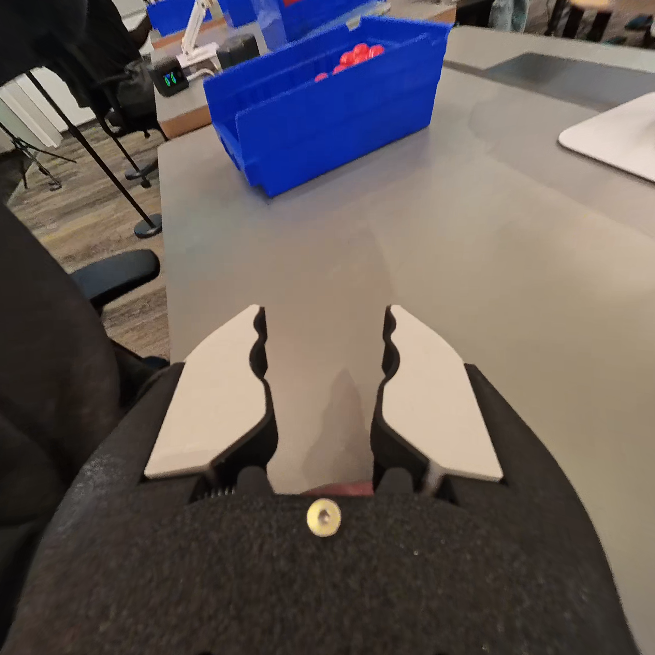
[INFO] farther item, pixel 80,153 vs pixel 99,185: pixel 80,153
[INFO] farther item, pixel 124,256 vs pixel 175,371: pixel 124,256
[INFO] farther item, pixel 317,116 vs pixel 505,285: pixel 317,116
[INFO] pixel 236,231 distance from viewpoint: 35.5 cm
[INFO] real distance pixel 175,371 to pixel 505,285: 25.1 cm
